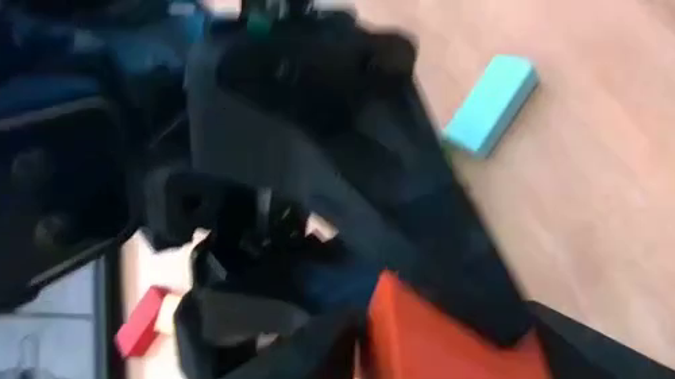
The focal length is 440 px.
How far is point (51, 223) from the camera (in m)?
0.109
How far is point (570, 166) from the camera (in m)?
0.243
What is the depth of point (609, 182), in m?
0.230
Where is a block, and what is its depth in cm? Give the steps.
Location: (504, 86)
Opposite edges: (461, 149), (524, 58)
Size in pixels = √((524 − 461)² + (149 − 58)²) = 111 px
Physical size ≈ 6.5 cm
Distance from the camera = focal length × physical size ÷ size in pixels = 440 × 6.5 ÷ 111 = 25.8 cm
